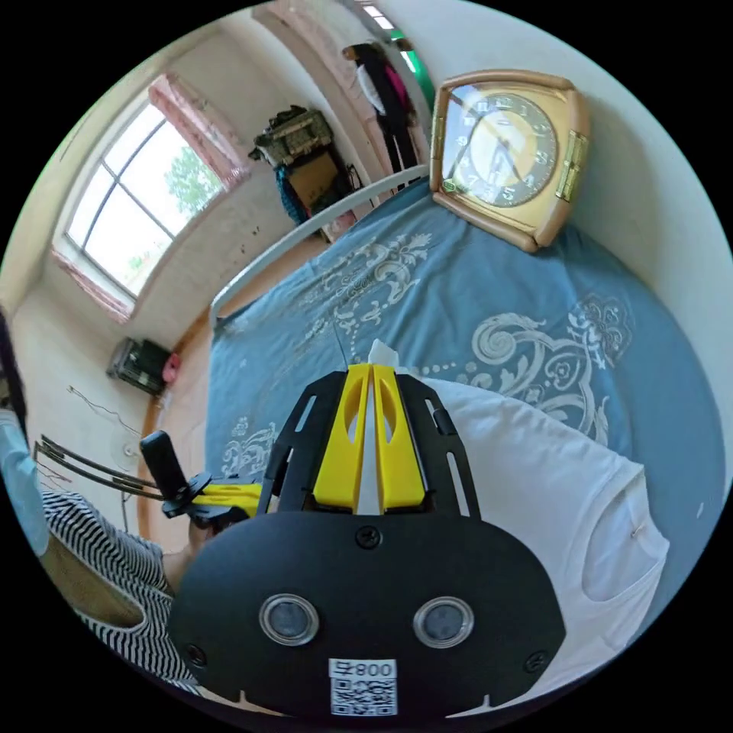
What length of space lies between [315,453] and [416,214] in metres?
0.72

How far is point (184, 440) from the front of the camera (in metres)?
2.03

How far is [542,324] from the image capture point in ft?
0.92

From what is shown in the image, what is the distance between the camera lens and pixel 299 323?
0.55m

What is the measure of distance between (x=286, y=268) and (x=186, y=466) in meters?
2.69

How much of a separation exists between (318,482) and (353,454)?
0.61 inches

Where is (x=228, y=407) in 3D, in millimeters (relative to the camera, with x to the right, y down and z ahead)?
(-403, 103, 530)

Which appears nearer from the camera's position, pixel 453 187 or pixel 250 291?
pixel 453 187

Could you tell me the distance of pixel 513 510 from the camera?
0.19 meters

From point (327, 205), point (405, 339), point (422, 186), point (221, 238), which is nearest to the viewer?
point (405, 339)

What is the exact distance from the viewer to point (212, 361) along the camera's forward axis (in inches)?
27.15

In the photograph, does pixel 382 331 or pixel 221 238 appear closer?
pixel 382 331

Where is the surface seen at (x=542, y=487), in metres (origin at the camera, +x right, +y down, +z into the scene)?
(0.215, 0.144, 0.188)

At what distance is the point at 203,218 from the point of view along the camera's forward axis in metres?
1.83

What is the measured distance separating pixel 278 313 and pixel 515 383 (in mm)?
639

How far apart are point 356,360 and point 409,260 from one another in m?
0.28

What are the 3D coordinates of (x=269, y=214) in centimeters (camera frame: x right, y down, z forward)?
(-131.0, -204.6, 216.5)

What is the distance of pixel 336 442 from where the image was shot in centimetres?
7.5

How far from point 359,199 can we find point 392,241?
237 millimetres

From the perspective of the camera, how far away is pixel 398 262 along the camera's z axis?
19.25 inches

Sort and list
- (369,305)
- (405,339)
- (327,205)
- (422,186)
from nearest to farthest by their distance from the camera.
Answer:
1. (405,339)
2. (369,305)
3. (422,186)
4. (327,205)

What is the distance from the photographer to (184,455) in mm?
1934
